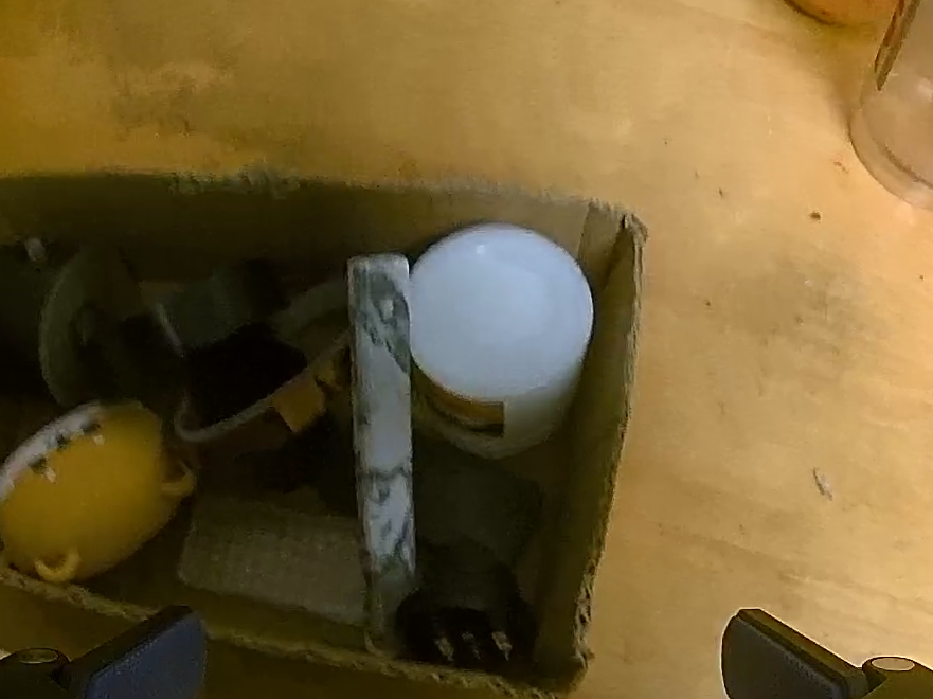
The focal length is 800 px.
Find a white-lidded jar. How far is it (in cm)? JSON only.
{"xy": [499, 333], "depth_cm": 22.1}
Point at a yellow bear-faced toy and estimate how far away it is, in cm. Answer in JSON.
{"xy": [85, 486], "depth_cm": 22.4}
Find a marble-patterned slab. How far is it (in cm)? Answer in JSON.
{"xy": [383, 430], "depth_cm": 22.0}
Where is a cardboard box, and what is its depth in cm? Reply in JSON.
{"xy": [608, 430], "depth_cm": 20.4}
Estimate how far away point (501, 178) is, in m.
0.318
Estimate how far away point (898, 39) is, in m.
0.259
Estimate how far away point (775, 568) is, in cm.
26.1
